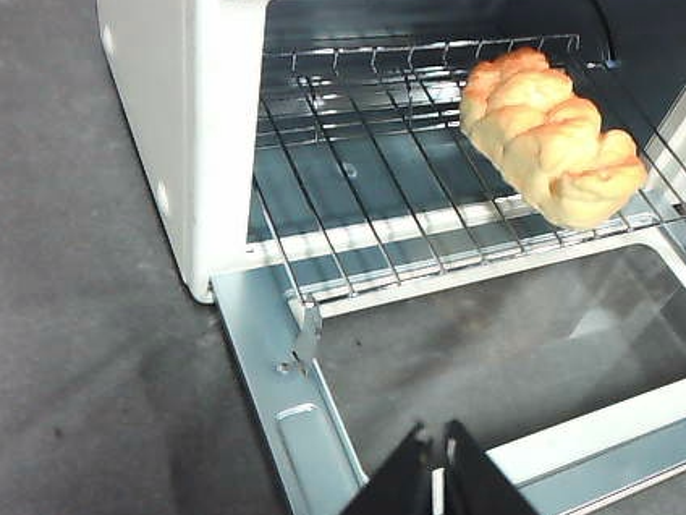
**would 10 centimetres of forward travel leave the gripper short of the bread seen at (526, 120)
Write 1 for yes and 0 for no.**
1

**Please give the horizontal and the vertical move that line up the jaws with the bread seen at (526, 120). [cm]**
4.3 right, then 1.3 up

